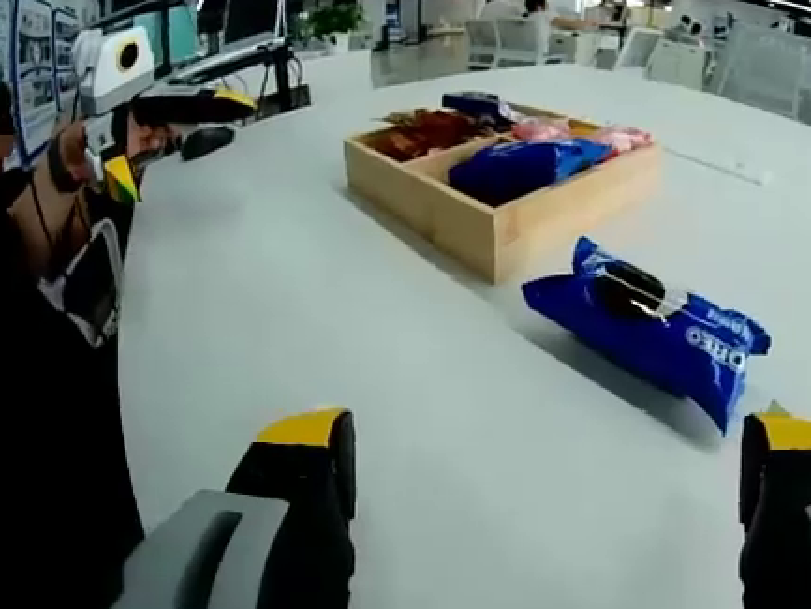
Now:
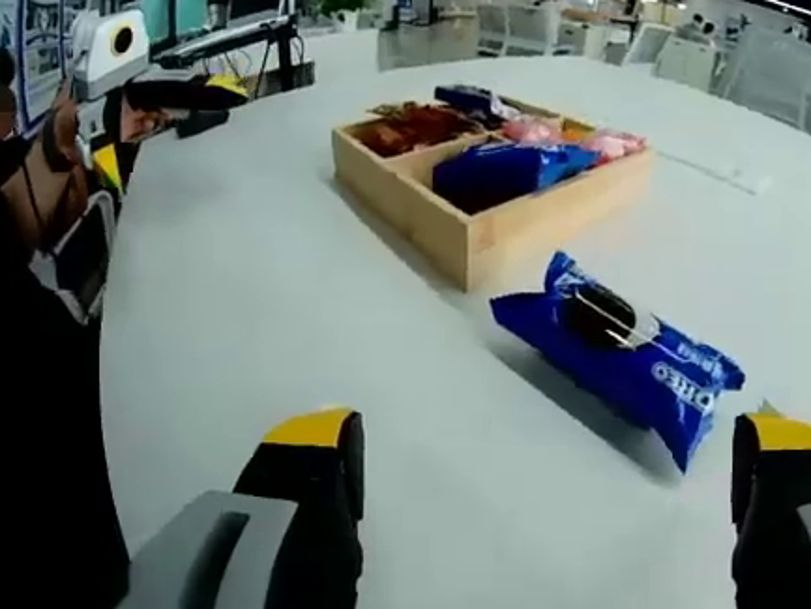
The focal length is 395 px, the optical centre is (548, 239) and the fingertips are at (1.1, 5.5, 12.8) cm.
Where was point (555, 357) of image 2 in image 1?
[588, 337]
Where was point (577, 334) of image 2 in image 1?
[609, 310]
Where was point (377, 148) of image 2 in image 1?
[392, 154]
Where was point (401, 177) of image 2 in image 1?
[421, 177]
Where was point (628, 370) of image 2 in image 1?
[661, 338]
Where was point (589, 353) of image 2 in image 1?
[621, 327]
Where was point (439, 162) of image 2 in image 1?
[453, 164]
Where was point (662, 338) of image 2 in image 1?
[690, 306]
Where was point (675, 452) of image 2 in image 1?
[713, 414]
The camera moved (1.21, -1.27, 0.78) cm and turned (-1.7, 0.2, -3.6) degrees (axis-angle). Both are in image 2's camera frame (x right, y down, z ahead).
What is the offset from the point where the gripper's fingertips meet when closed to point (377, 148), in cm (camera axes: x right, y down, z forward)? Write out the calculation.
Same point in image 1: (392, 154)
Lens distortion: too large to triangulate
Estimated depth ≈ 28.3 cm
Right of the camera ≈ -13.4 cm
Down from the camera ≈ -7.1 cm
From the fingertips = (right, down, depth) − fingertips = (-13.4, -7.1, 28.3) − (1.1, 5.5, 12.8) = (-14.5, -12.6, 15.5) cm
Between the fingers? no
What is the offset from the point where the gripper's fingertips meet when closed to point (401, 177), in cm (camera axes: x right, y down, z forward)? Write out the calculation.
Same point in image 1: (421, 177)
Lens distortion: too large to triangulate
Estimated depth ≈ 23.4 cm
Right of the camera ≈ -9.2 cm
Down from the camera ≈ -3.9 cm
From the fingertips = (right, down, depth) − fingertips = (-9.2, -3.9, 23.4) − (1.1, 5.5, 12.8) = (-10.3, -9.4, 10.6) cm
Between the fingers? no
